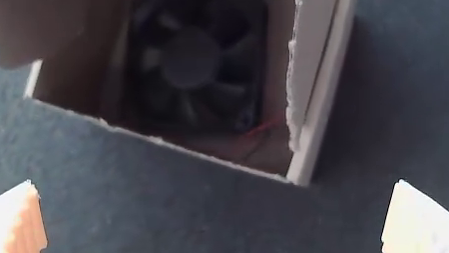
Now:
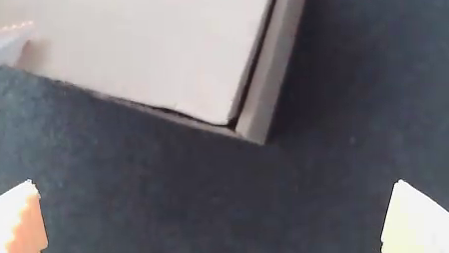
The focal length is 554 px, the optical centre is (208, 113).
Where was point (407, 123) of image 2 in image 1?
[443, 161]
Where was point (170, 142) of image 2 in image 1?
[218, 181]
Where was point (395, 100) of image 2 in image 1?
[432, 139]
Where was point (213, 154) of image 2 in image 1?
[259, 192]
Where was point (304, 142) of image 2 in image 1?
[347, 180]
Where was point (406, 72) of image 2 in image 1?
[442, 112]
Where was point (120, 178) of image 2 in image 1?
[169, 215]
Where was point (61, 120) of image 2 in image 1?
[110, 158]
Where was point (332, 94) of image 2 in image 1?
[373, 134]
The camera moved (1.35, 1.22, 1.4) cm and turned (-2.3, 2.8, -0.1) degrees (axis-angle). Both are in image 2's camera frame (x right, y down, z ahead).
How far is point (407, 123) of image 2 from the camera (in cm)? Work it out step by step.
In image 1: (443, 161)
Lens distortion: too large to triangulate
Depth ≈ 33.4 cm
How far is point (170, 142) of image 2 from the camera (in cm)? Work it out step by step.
In image 1: (218, 181)
Lens distortion: small
Without the rotation = (218, 181) rotated by (2.3, -2.8, 0.1) degrees = (191, 159)
Parallax in x = 191 − 170 = 21 px
Pixels from centre = 191 − 208 = -17 px
Depth = (focal length × move right − pixels from centre × move ahead) / parallax = (554 × 1.35 − (-17) × 1.4) / 21 = (747.9 − (-23.8)) / 21 = 771.7 / 21 = 36.7 cm
